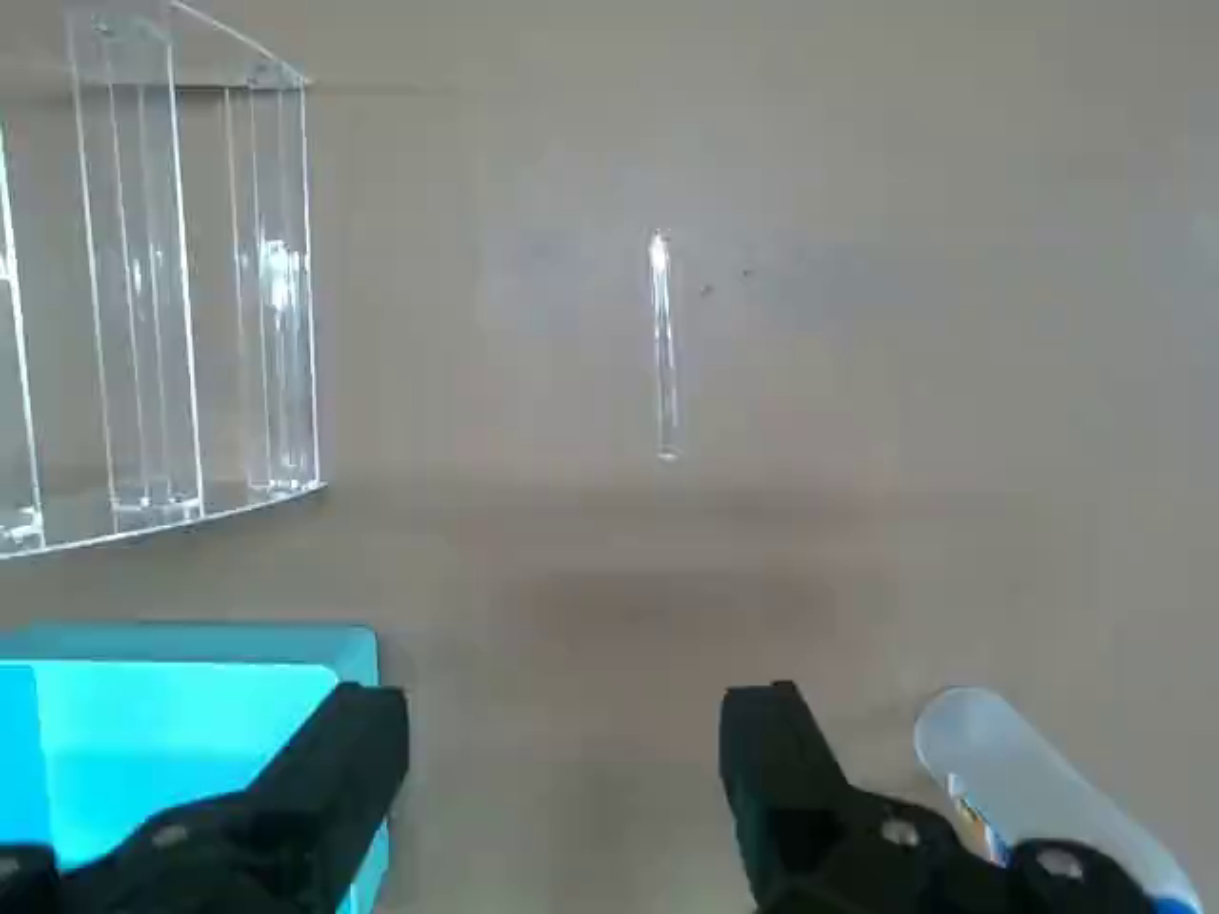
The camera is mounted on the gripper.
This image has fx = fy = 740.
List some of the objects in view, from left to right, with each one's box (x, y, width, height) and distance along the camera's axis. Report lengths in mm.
1. turquoise plastic box: [0, 623, 389, 291]; 617 mm
2. clear acrylic rack: [0, 0, 322, 556]; 585 mm
3. white plastic tube: [914, 687, 290, 227]; 544 mm

